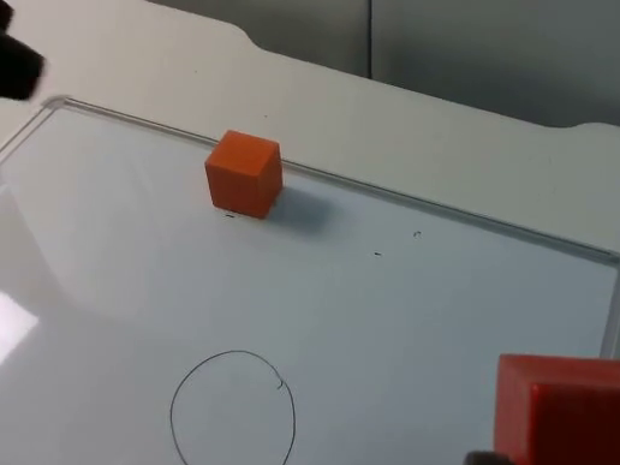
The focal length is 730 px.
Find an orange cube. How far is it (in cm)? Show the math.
Pixel: (244, 171)
Edge pixels: (206, 164), (282, 184)
Span in pixels = √((282 − 206)² + (184 − 164)²) = 79 px
Actual span ≈ 7.2 cm
Depth = focal length × actual span ÷ span in pixels = 730 × 7.2 ÷ 79 = 66.5 cm
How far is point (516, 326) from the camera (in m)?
0.60
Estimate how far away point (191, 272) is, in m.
0.62
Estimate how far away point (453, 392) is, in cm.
55.7
